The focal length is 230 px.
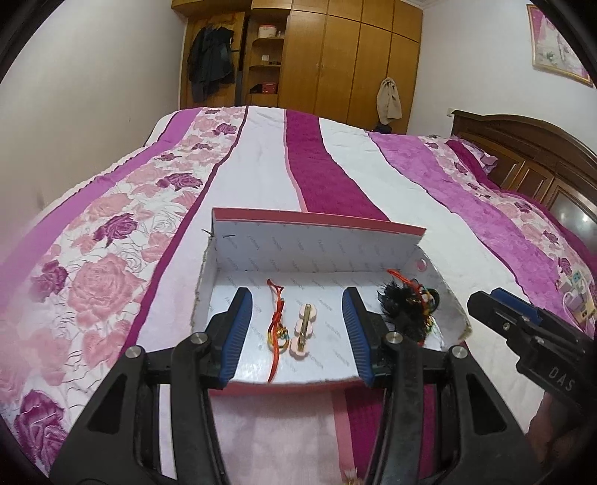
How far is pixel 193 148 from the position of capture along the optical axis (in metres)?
0.736

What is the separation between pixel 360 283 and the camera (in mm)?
291

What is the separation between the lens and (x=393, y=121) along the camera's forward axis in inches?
91.13

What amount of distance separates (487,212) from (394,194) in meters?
0.439

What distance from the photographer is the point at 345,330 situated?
0.226 m

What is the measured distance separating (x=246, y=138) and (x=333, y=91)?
1843mm

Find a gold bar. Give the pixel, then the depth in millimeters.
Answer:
(304, 328), 212 millimeters

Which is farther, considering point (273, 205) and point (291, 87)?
point (291, 87)

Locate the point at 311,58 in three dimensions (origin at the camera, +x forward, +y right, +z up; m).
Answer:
(1.897, 0.180, 1.903)

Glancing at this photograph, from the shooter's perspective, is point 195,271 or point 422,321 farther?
point 195,271

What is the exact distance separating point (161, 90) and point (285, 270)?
2822 millimetres

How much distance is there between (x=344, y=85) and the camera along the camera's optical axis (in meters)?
2.084

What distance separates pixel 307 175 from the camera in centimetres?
60.6

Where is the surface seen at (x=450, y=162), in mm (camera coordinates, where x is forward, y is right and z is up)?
(1097, 938, 448)

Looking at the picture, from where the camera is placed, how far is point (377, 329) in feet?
0.269

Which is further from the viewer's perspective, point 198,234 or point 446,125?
point 446,125

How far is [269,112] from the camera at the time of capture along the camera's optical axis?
1.060 m

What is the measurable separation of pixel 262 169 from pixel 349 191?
0.242 metres
